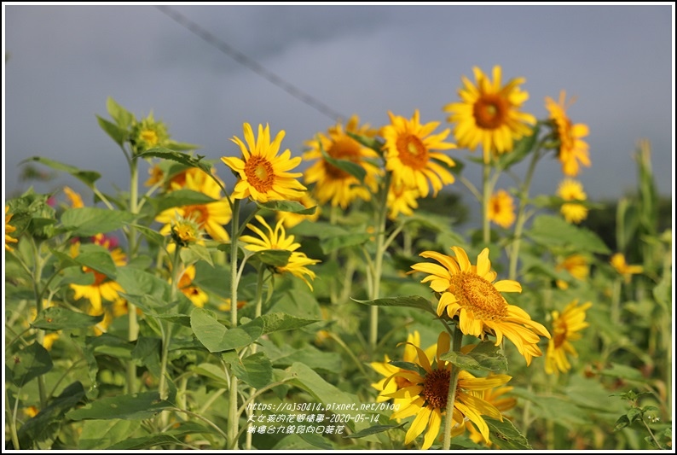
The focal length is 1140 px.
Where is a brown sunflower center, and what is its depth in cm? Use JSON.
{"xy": [481, 297], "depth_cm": 142.8}
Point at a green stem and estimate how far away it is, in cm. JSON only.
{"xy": [234, 323], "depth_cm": 153.7}
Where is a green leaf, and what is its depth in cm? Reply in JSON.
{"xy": [122, 407], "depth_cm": 158.5}
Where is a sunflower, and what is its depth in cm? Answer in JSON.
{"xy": [480, 300], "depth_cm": 142.4}
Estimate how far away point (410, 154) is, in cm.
201.5
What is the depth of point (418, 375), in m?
1.510
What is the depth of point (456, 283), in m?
1.447
